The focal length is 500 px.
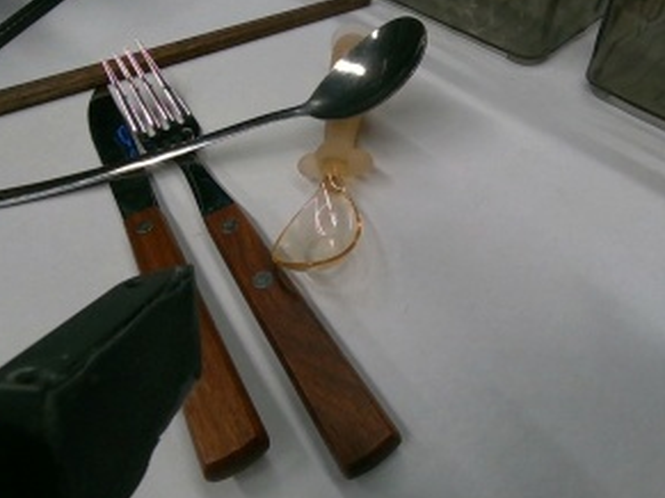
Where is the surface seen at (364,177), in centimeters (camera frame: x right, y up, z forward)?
(1.2, 2.6, 18.2)

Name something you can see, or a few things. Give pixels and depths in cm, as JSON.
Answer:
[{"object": "spoon", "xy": [373, 71], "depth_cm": 17.0}, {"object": "knife", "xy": [158, 254], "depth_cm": 16.4}, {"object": "fork", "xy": [234, 234], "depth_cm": 16.6}]

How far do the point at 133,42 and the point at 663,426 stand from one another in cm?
28.5

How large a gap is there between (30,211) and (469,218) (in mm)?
163

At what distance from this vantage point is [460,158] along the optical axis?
0.591ft

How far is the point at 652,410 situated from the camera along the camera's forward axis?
0.383ft

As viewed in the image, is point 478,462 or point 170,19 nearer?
point 478,462

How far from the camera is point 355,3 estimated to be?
0.839ft

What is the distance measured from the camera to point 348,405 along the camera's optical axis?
0.125m

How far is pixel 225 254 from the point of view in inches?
6.37

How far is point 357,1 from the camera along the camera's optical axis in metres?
0.256

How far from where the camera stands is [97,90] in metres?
0.242

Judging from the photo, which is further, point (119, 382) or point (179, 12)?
point (179, 12)

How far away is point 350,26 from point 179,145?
108mm

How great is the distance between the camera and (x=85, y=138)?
22.2cm

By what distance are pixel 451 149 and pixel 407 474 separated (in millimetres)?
115

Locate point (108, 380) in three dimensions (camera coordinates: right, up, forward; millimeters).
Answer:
(-27, -16, 65)

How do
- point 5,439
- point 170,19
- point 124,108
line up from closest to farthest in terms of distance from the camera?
point 5,439, point 124,108, point 170,19
